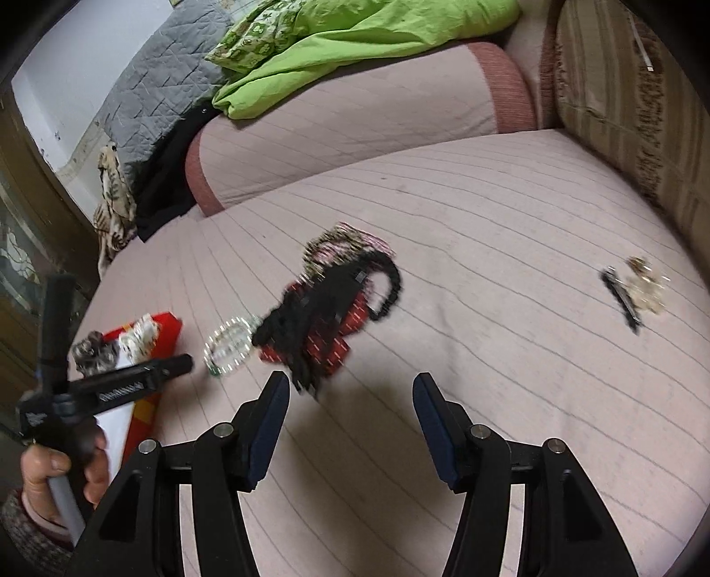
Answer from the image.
**Question:** Is point (282,272) nearer the camera than point (477,473), or is it the reverse?
**Answer:** point (477,473)

**Question:** Is the distance from the camera to point (439,496) smaller than the distance from the camera to point (220,434)? (yes/no)
**Answer:** no

**Question:** Of point (450,250) and point (470,429), which lies nearer to the camera?
**Answer:** point (470,429)

**Question:** Tell me the distance between point (477,473) and point (450,250). [cm]
**Answer:** 22.1 cm

